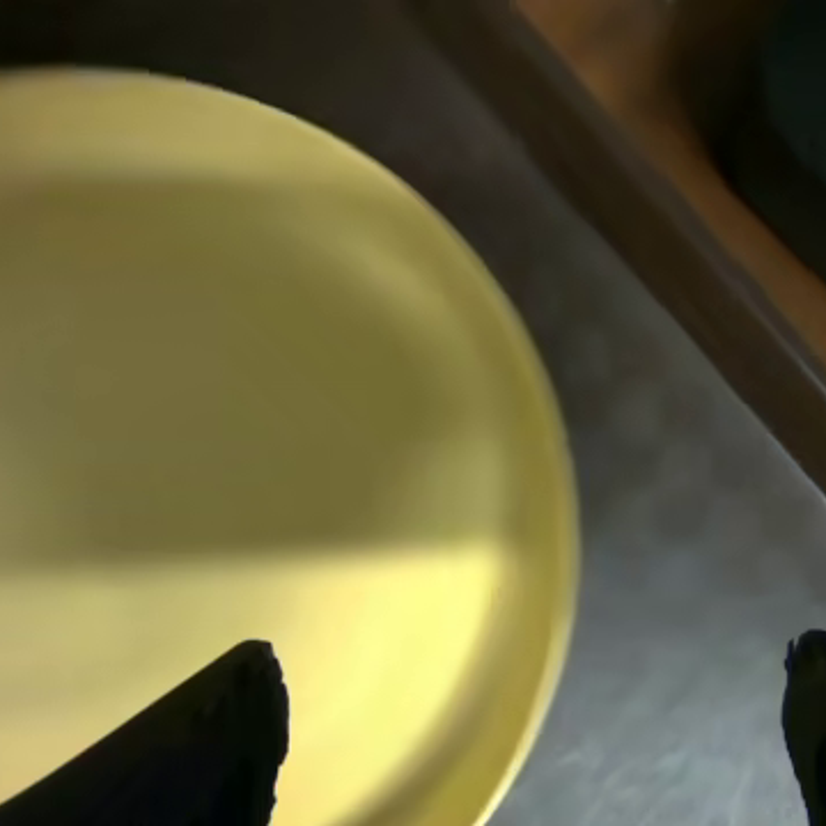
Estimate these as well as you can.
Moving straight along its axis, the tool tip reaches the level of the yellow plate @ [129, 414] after 3.0 in.
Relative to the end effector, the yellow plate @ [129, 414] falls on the left.
